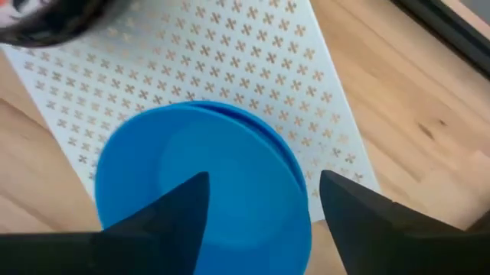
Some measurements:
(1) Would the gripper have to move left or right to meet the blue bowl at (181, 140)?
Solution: Left
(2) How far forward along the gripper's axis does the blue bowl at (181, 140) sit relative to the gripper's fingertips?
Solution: About 5.1 centimetres
